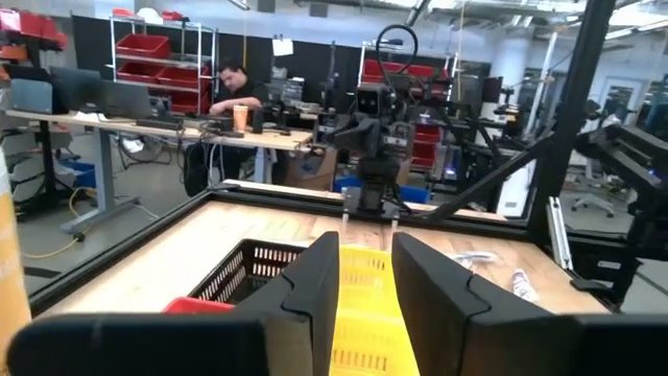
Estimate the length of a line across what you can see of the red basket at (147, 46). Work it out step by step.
Physical size ≈ 78.4 cm
Edge pixels: (117, 43), (169, 48)
Size in pixels = √((169 - 117)² + (48 - 43)²) = 52 px
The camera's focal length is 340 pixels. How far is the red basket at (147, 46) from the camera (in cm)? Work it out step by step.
Depth = focal length × physical size / size in pixels = 340 × 78.4 / 52 = 512.6 cm
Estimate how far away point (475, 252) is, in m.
0.646
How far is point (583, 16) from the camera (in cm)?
61.0
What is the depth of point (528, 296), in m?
0.480
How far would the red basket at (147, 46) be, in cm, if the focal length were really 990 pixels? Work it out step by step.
Depth = focal length × physical size / size in pixels = 990 × 78.4 / 52 = 1492.6 cm
